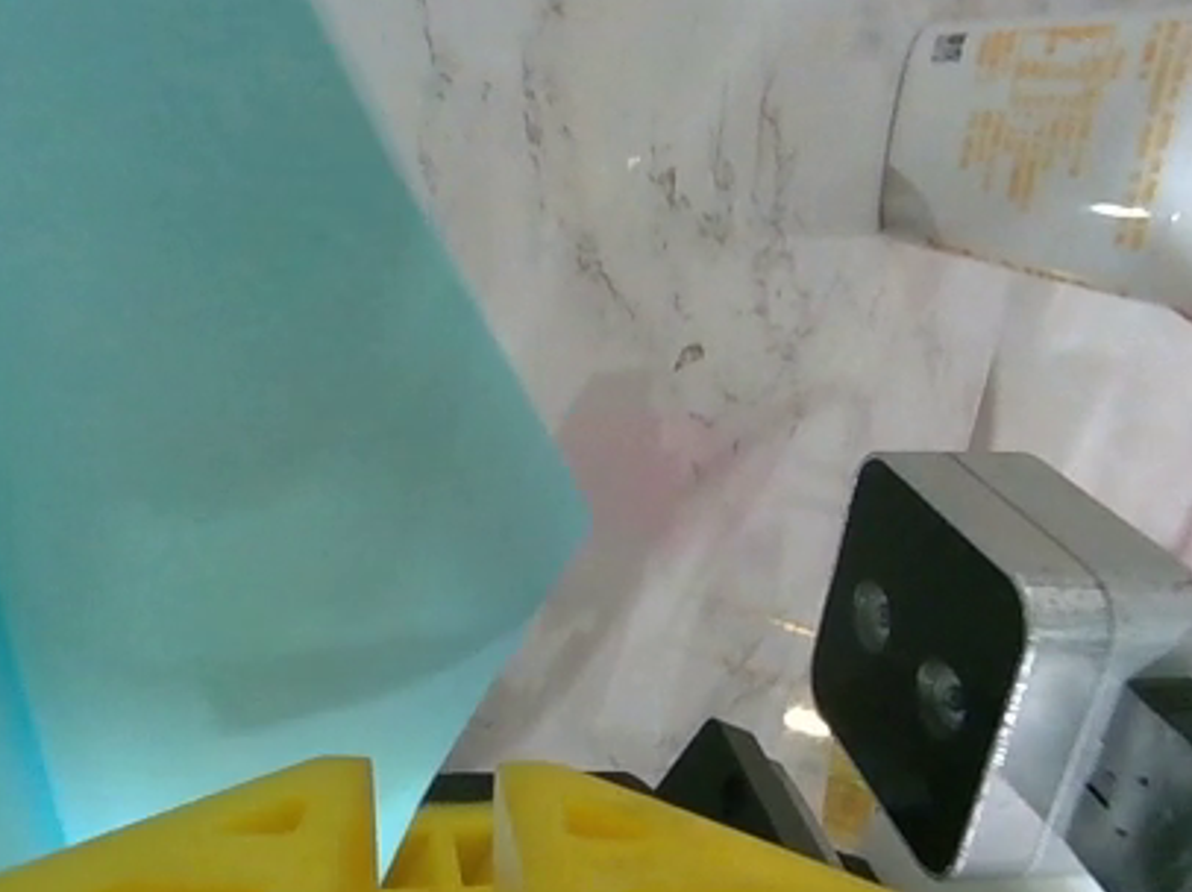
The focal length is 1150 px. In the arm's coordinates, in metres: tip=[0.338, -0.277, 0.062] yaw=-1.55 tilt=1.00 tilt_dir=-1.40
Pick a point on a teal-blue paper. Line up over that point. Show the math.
Teal-blue paper: pixel (274, 503)
Going straight down, the gripper lands at: (56, 646)
Offset right in the picture ≈ 0.036 m
Offset up in the picture ≈ 0.002 m
Picture right, in the arm's axes = (cos(yaw), sin(yaw)) = (cos(-1.55), sin(-1.55)) = (0.021, -1.000)
Picture up, in the arm's axes = (-sin(yaw), cos(yaw)) = (1.000, 0.021)
Move = offset right × picture right + offset up × picture up = 0.036 × (0.021, -1.000) + 0.002 × (1.000, 0.021) = (0.003, -0.036) m
Goal = tip + move = (0.338, -0.277) + (0.003, -0.036) = (0.341, -0.313) m
Length of the move = √(0.003² + (-0.036)²) = 0.036 m
Lined up before moving (within 0.02 m)? 0.036 ≥ 0.02, so no
